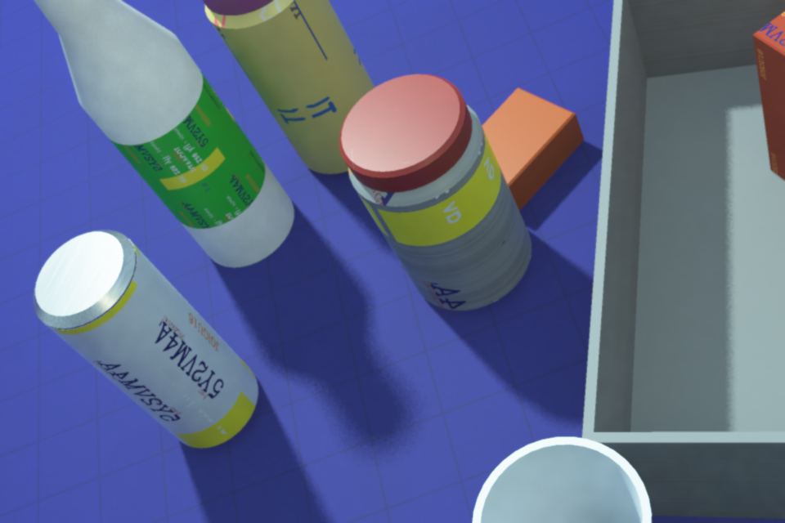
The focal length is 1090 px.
the spot at (413, 216) or the block at (531, 141) nearer to camera

The spot at (413, 216).

Please report the distance between the lens and the can at (145, 338).

Around 0.500 m.

camera distance: the spot at (125, 87) less than the spot at (60, 231)? True or false?

True.

distance camera the jar at (436, 191)

Around 0.491 m.

Distance from the spot at (413, 216) to the can at (145, 338)?

Around 0.135 m.

For the log: distance between the jar at (436, 191) and the block at (531, 141)?

Around 0.117 m.

